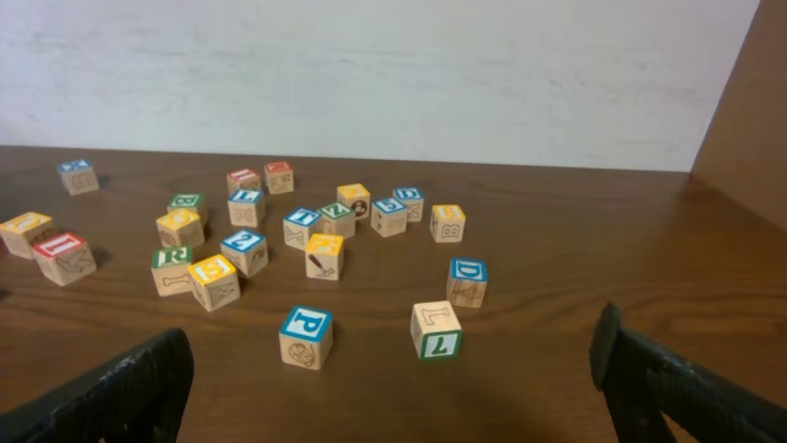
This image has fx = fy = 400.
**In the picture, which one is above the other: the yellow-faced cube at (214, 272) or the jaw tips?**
the yellow-faced cube at (214, 272)

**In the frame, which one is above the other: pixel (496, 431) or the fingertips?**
the fingertips

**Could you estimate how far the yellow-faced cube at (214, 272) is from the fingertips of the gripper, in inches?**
10.5

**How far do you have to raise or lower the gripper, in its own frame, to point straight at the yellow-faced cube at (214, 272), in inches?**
down: 4.0

